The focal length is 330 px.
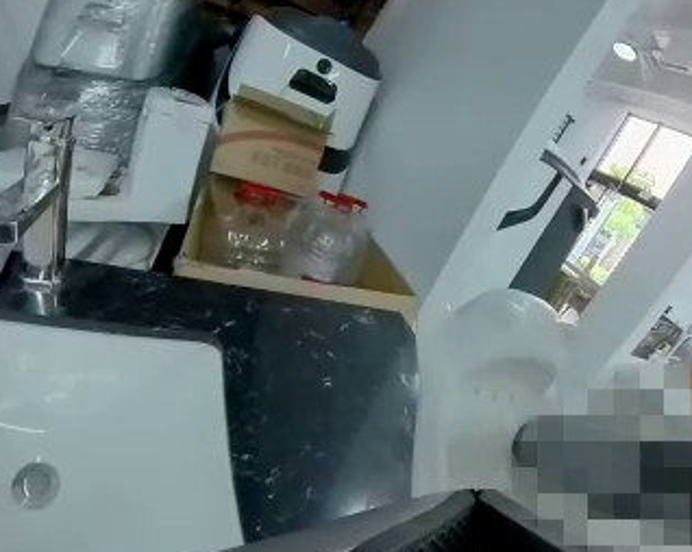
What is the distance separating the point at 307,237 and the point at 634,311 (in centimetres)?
126.7

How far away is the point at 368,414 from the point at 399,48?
1670 millimetres

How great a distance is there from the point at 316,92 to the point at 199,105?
0.418 m

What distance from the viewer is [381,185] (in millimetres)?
1248

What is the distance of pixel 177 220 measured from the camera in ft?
3.306

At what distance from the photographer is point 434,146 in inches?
39.04

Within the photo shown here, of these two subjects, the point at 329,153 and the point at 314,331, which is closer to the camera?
the point at 314,331

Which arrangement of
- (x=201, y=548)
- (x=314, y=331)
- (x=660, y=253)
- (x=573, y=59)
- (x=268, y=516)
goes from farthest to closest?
(x=660, y=253) → (x=573, y=59) → (x=314, y=331) → (x=268, y=516) → (x=201, y=548)

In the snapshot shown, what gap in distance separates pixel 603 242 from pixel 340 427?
708.6 centimetres

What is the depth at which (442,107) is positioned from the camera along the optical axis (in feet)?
3.300

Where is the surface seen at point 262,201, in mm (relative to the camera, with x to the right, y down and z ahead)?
(-253, -224, 1047)

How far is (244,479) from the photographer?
0.235 m

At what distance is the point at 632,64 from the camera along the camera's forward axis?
465.9 cm

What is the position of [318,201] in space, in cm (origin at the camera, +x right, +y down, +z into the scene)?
(-9.0, -23.8, 110.4)

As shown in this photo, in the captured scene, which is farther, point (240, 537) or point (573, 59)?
point (573, 59)

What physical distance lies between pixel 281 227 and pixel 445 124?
0.582 m

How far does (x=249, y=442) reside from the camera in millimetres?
267

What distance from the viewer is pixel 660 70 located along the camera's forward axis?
410.5 cm

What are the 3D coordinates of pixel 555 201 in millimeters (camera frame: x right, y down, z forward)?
(780, -325, 1100)

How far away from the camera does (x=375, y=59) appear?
48.55 inches

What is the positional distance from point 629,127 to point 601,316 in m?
7.469

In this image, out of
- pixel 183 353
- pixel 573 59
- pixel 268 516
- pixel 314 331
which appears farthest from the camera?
pixel 573 59

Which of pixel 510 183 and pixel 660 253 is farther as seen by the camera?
pixel 660 253
